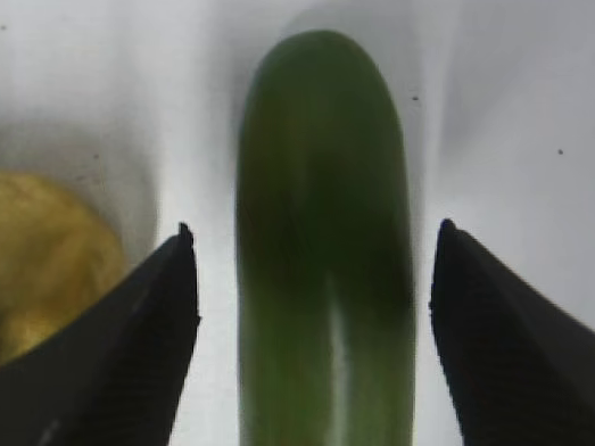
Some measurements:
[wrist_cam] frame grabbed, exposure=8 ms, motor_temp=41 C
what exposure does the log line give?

8 ms

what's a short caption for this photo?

long green object on a pale surface

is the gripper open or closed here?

open

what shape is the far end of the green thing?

it's smoothly rounded, like a dome.

For alignment with the point located at [22, 254], would you move the gripper left or right?

Left

